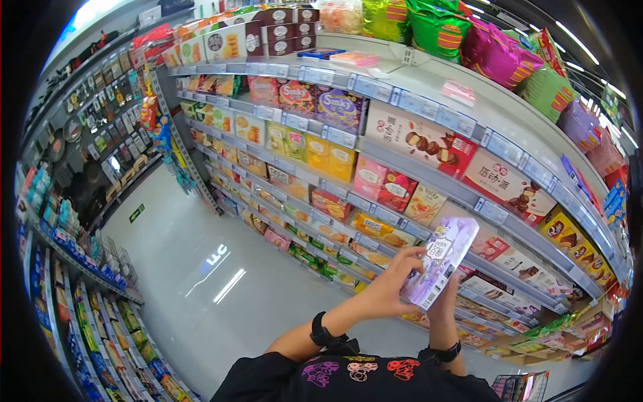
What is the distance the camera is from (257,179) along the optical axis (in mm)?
990

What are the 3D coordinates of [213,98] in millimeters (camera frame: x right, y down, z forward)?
(-498, -441, 712)

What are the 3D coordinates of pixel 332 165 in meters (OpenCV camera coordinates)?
(0.013, -0.114, 0.661)

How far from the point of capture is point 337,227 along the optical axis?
0.837m

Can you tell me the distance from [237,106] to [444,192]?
0.740 meters

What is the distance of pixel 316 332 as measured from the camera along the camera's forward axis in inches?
12.00

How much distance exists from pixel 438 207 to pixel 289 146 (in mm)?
550

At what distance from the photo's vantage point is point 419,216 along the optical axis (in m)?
0.560

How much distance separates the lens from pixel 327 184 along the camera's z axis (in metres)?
0.687

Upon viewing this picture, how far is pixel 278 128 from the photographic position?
681 mm

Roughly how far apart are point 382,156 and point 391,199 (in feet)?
0.460

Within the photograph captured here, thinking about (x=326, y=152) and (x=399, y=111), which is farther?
(x=326, y=152)

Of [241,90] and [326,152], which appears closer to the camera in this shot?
[326,152]

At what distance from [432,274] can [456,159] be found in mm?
254

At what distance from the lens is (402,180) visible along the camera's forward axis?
0.504 meters

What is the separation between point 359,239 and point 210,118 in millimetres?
972

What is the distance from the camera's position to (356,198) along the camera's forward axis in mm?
646

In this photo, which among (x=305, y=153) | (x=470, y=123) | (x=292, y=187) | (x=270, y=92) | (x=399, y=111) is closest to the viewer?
(x=470, y=123)

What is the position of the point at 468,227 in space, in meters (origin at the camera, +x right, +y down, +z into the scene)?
(0.221, 0.043, 0.272)

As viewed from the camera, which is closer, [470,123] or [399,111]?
[470,123]

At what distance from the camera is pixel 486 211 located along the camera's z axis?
39.0 centimetres

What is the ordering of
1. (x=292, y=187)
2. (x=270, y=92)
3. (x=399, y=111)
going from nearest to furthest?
(x=399, y=111), (x=270, y=92), (x=292, y=187)

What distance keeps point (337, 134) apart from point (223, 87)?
0.573 metres
